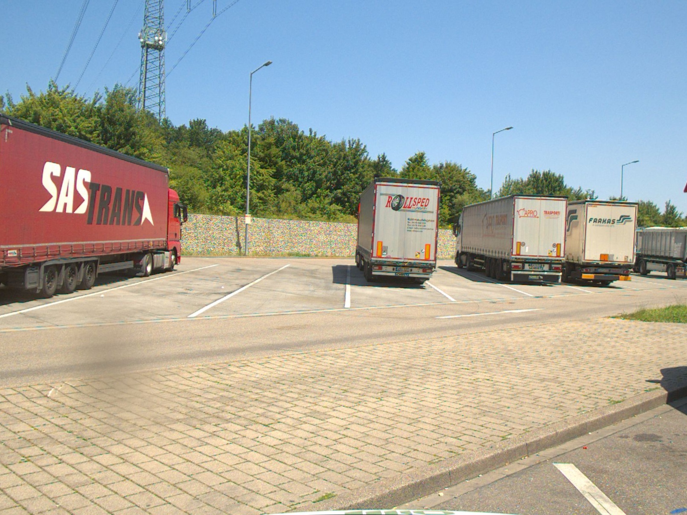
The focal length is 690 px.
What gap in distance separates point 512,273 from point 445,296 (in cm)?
949

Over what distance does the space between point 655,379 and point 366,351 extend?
3641mm

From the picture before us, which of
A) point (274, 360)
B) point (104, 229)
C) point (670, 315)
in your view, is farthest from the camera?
point (104, 229)

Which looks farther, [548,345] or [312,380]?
[548,345]

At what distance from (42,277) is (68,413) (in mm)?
12420

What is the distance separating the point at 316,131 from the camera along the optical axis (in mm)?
61463

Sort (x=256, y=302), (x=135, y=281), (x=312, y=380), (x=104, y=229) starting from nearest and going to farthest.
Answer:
(x=312, y=380)
(x=256, y=302)
(x=104, y=229)
(x=135, y=281)

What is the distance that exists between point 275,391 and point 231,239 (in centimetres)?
4174

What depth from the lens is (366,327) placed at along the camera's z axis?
45.1 feet

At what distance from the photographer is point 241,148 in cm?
5324

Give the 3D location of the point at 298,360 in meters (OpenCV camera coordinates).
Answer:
(-0.55, 1.21, 8.57)

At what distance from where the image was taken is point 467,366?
8555 mm

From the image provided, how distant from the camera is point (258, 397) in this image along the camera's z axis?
21.5ft

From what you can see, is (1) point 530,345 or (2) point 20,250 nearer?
(1) point 530,345

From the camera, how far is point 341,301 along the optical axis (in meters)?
20.5

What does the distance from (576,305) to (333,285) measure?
30.6 ft

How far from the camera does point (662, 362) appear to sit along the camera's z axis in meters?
9.26

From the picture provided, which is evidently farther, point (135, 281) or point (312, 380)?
point (135, 281)

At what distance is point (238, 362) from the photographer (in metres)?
8.27

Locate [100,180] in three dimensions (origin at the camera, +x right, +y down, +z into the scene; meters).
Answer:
(-7.19, -2.18, 20.69)

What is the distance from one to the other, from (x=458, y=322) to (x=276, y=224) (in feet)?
122

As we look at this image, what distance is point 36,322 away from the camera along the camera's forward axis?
13.9 metres

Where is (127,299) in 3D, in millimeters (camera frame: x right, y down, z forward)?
(-5669, 1062, 18356)
